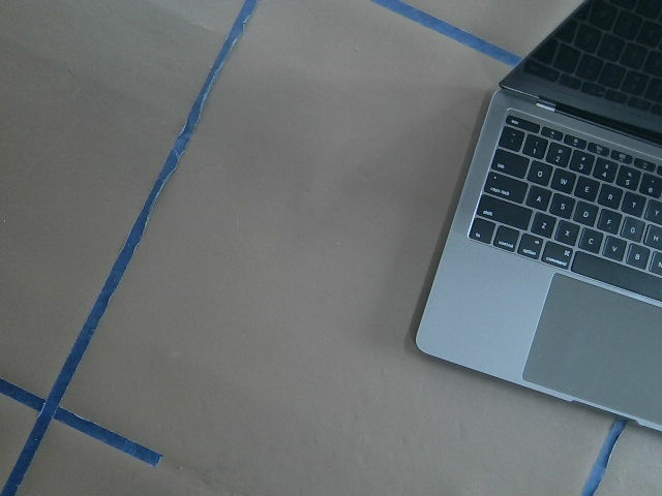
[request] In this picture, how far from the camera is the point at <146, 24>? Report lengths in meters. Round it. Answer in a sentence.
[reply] In this image, the depth of the point at <146, 24> is roughly 0.38m.
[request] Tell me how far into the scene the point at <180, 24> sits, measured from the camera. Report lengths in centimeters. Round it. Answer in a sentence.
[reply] From where the picture was taken, the point at <180, 24> is about 38cm away.
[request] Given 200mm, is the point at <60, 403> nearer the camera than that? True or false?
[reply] False.
